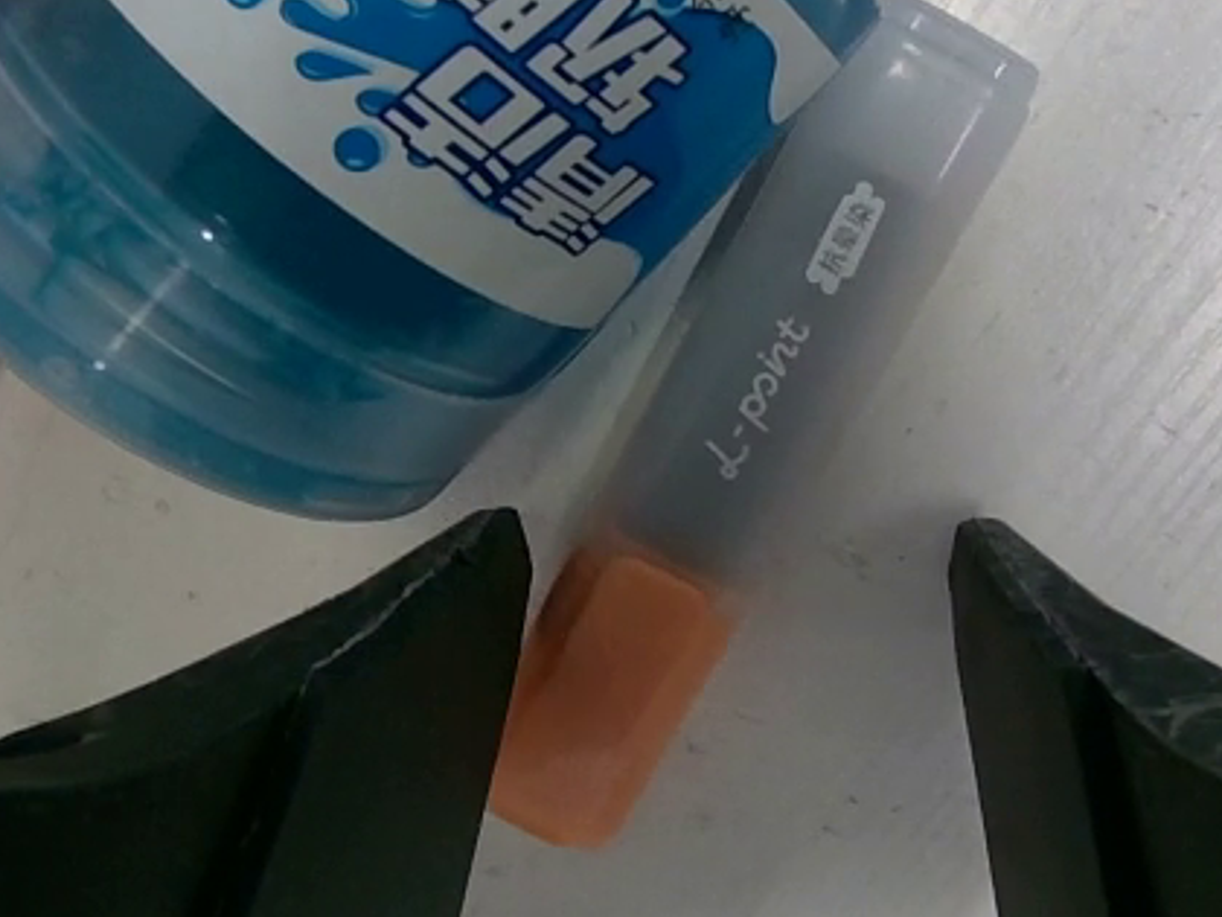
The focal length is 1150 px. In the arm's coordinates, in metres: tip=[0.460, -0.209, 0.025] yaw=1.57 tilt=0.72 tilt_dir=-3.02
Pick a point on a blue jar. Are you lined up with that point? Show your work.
Blue jar: at (379, 27)
Going straight down, the gripper lands at: (734, 544)
Offset right in the picture ≈ -0.017 m
Offset up in the picture ≈ 0.056 m
Picture right, in the arm's axes = (cos(yaw), sin(yaw)) = (cos(1.57), sin(1.57)) = (0.001, 1.000)
Picture up, in the arm's axes = (-sin(yaw), cos(yaw)) = (-1.000, 0.001)
Move = offset right × picture right + offset up × picture up = -0.017 × (0.001, 1.000) + 0.056 × (-1.000, 0.001) = (-0.056, -0.017) m
Target = tip + move = (0.460, -0.209) + (-0.056, -0.017) = (0.404, -0.226) m
Distance to move = √((-0.056)² + (-0.017)²) = 0.059 m
Lined up (within 0.02 m)? 0.059 ≥ 0.02, so no
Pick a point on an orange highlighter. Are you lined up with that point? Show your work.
Orange highlighter: at (891, 158)
Going straight down, the gripper lands at: (734, 544)
Offset right in the picture ≈ 0.019 m
Offset up in the picture ≈ 0.049 m
Picture right, in the arm's axes = (cos(yaw), sin(yaw)) = (cos(1.57), sin(1.57)) = (0.001, 1.000)
Picture up, in the arm's axes = (-sin(yaw), cos(yaw)) = (-1.000, 0.001)
Move = offset right × picture right + offset up × picture up = 0.019 × (0.001, 1.000) + 0.049 × (-1.000, 0.001) = (-0.049, 0.019) m
Target = tip + move = (0.460, -0.209) + (-0.049, 0.019) = (0.411, -0.190) m
Distance to move = √((-0.049)² + 0.019²) = 0.053 m
Lined up (within 0.02 m)? 0.053 ≥ 0.02, so no
